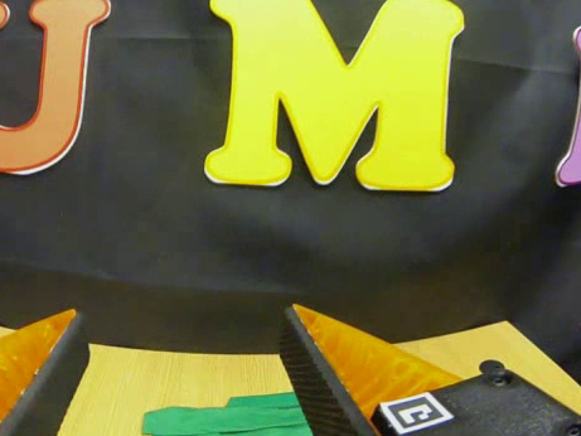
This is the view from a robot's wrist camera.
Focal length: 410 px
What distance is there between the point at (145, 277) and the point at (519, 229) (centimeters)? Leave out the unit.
60.3
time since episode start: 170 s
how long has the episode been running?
170 seconds
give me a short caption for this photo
open gripper facing colorful letters on a black backdrop
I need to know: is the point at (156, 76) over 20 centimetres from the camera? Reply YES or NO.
YES
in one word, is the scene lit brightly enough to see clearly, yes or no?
yes
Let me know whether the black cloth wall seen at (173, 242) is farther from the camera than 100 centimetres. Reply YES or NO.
NO
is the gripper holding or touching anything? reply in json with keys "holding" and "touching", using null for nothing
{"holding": null, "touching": null}
